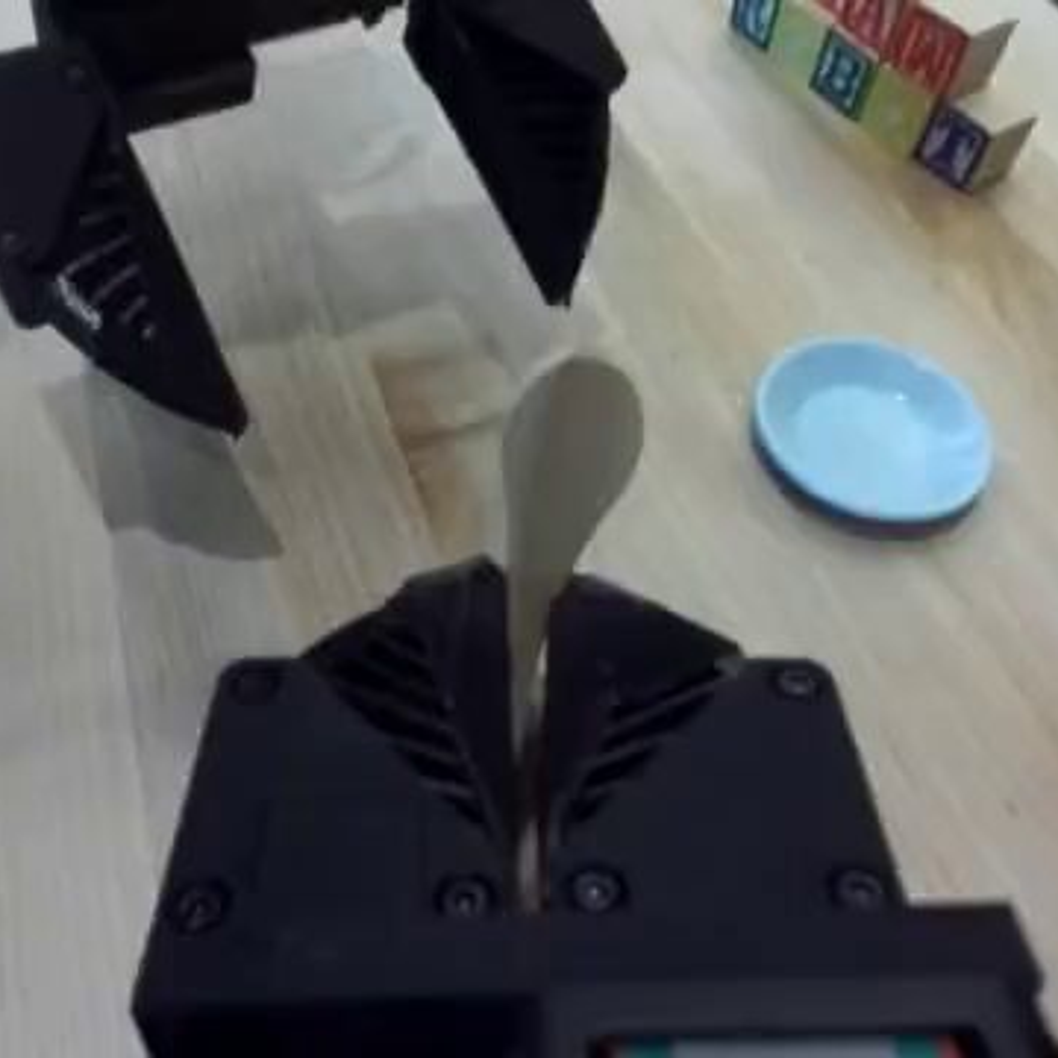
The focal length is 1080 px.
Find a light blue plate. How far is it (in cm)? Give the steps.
Position in the image: (871, 427)
Endpoints: (762, 377), (983, 488)
Span in the image = sqrt((983 - 762)^2 + (488 - 377)^2) = 247 px
Real span ≈ 7.8 cm
Depth = focal length * real span / span in the image = 1080 * 7.8 / 247 = 34.1 cm
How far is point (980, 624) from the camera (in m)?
0.323
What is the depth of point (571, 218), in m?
0.305
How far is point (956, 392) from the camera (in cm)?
36.6
